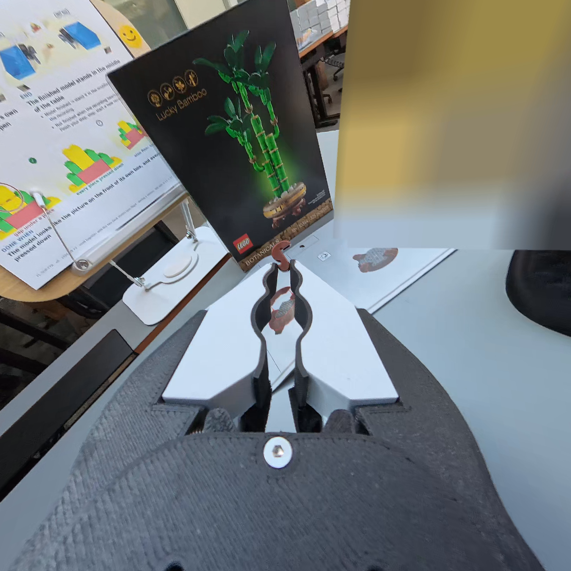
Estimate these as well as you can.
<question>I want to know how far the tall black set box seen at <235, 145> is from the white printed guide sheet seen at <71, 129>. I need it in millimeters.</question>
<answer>195 millimetres</answer>
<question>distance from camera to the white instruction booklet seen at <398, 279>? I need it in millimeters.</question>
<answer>281 millimetres</answer>
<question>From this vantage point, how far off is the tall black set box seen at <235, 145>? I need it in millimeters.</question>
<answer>284 millimetres</answer>
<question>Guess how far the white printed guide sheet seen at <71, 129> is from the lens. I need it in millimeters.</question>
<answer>283 millimetres</answer>
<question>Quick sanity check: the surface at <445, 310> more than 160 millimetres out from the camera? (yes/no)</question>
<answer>yes</answer>
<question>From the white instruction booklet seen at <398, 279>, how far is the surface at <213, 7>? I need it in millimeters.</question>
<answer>5569 millimetres</answer>
